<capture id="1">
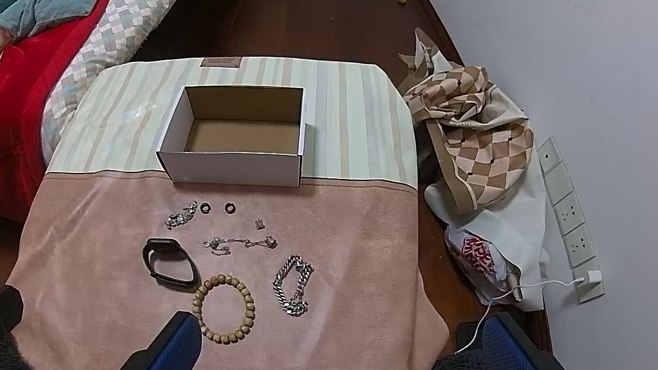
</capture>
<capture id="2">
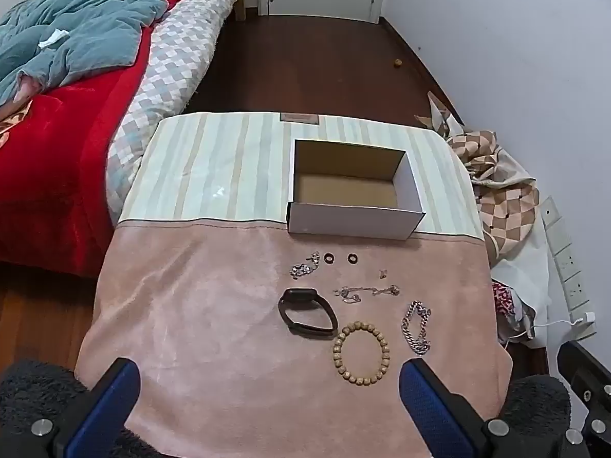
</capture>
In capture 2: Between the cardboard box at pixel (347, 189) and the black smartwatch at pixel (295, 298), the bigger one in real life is the cardboard box.
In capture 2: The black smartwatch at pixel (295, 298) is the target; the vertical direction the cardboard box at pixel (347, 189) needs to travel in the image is down.
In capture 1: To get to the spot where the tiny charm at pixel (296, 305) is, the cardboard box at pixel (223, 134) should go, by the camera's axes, 12.0 centimeters right, 21.8 centimeters down and 9.1 centimeters back.
